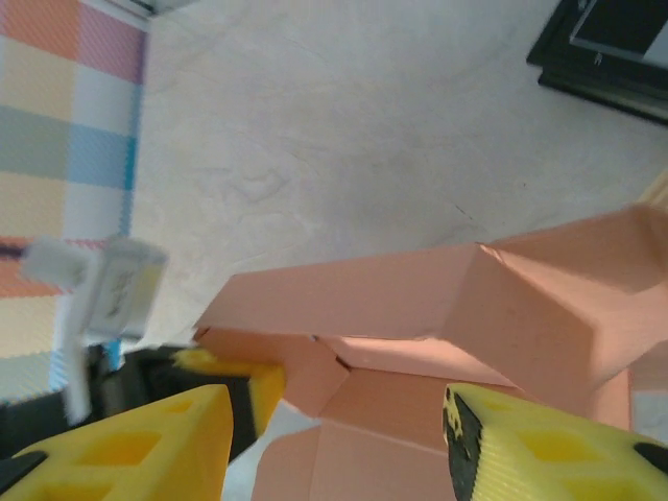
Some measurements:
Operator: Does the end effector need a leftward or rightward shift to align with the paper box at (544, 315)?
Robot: Right
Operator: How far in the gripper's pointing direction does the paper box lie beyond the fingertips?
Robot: 0.045 metres
